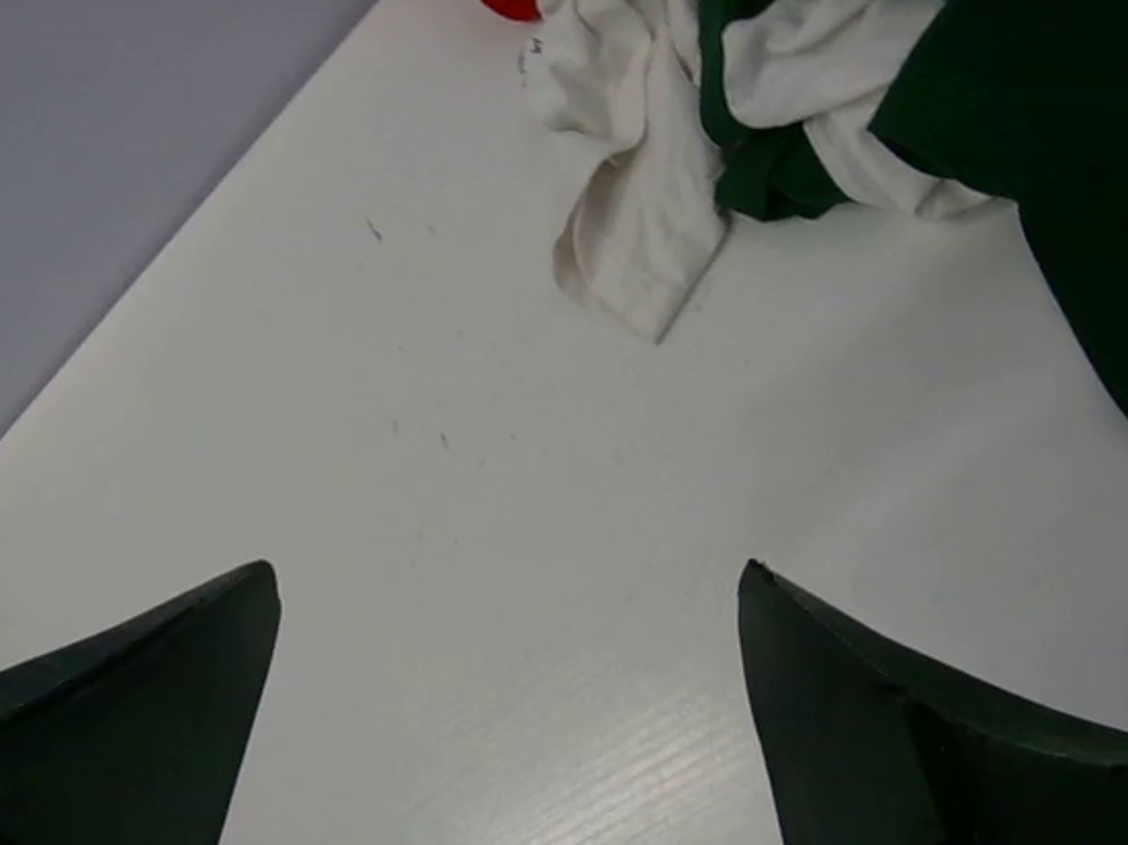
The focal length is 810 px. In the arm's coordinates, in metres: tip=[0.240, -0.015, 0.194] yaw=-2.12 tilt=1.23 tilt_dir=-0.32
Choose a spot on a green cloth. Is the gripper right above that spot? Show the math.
Green cloth: pixel (772, 179)
Spot straight below the gripper: (791, 656)
Offset right in the picture ≈ 0.017 m, after correcting for the viewing angle (in raw pixels, the point is left of the landing spot)
Offset up in the picture ≈ 0.185 m
Picture right, in the arm's axes = (cos(yaw), sin(yaw)) = (cos(-2.12), sin(-2.12)) = (-0.522, -0.853)
Picture up, in the arm's axes = (-sin(yaw), cos(yaw)) = (0.853, -0.522)
Move = offset right · picture right + offset up · picture up = 0.017 · (-0.522, -0.853) + 0.185 · (0.853, -0.522) = (0.149, -0.111) m
Goal = tip + move = (0.240, -0.015) + (0.149, -0.111) = (0.389, -0.126) m
Distance to move = √(0.149² + (-0.111)²) = 0.186 m
Lined up (within 0.02 m)? 0.186 ≥ 0.02, so no
